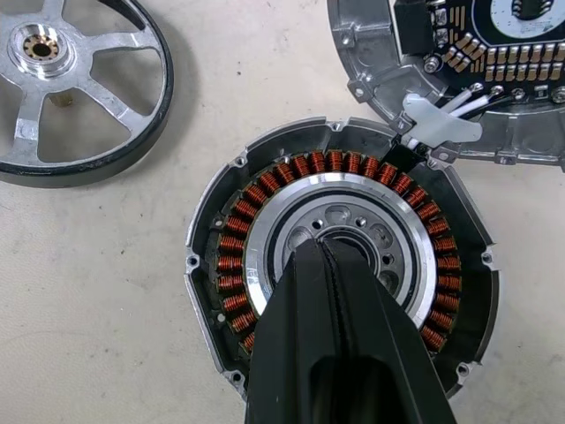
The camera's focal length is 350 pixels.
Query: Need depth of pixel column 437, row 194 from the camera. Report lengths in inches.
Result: It's 4.7in away.
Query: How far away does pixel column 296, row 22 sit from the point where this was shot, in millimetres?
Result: About 161mm from the camera.
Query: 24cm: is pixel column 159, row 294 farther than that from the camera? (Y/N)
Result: N
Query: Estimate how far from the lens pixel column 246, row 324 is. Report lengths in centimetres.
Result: Somewhere near 10.3cm.
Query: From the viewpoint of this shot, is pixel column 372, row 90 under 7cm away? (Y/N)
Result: N
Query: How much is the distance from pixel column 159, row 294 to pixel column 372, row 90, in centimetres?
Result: It's about 9.8cm.
